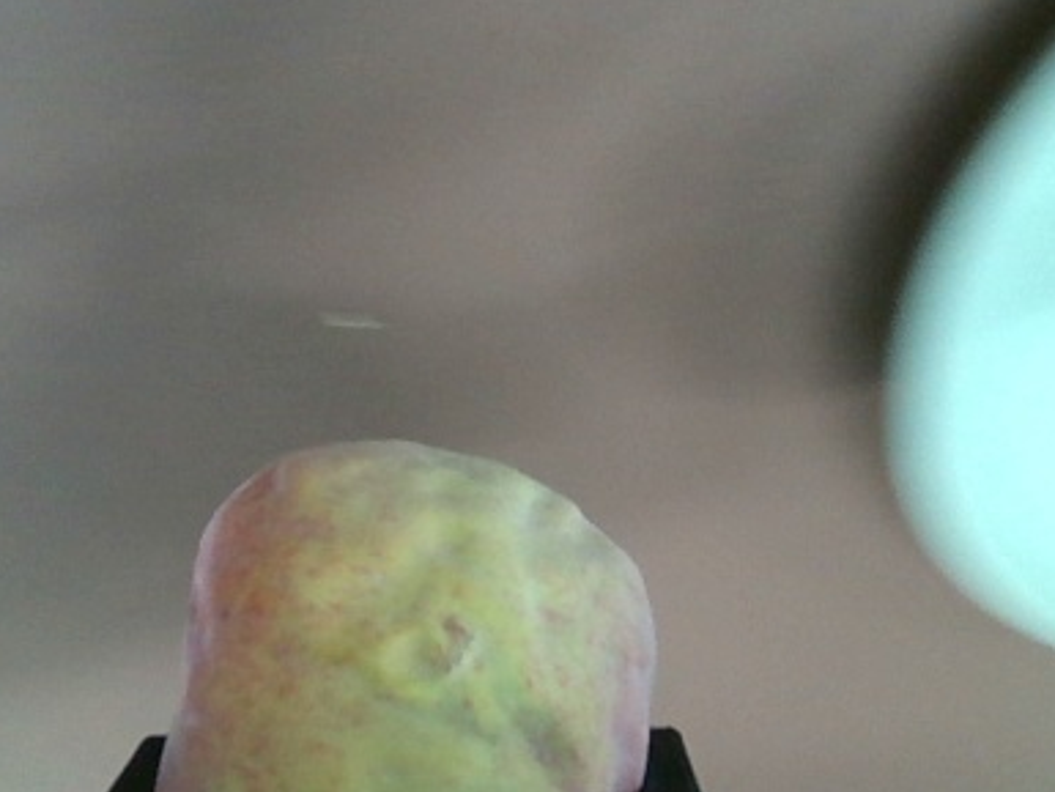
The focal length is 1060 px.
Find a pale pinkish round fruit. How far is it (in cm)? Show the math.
Pixel: (404, 771)
Opposite edges: (186, 700), (639, 780)
Apparent size = √((639 − 186)² + (780 − 700)²) = 460 px
Real size ≈ 5.8 cm
Depth = focal length × real size / apparent size = 1060 × 5.8 / 460 = 13.4 cm
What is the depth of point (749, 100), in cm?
21.7
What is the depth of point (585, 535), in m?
0.151
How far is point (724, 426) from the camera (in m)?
0.268
